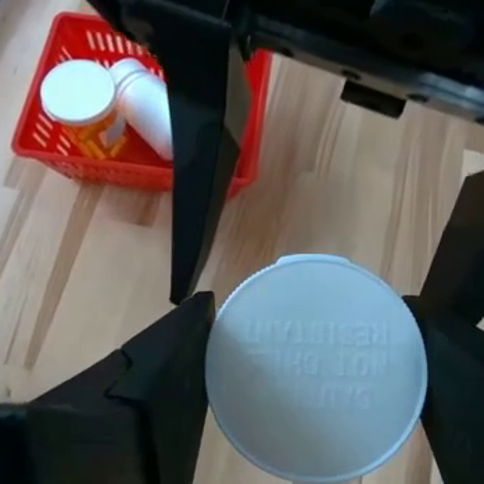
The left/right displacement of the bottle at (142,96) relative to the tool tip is 10.2 cm to the left.
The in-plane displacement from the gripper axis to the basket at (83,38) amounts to 14.8 cm to the left and 8.3 cm up.
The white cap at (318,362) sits 2.1 cm from the gripper's fingertips.
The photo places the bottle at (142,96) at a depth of 31.0 cm.
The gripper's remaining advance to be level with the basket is 25.5 cm.
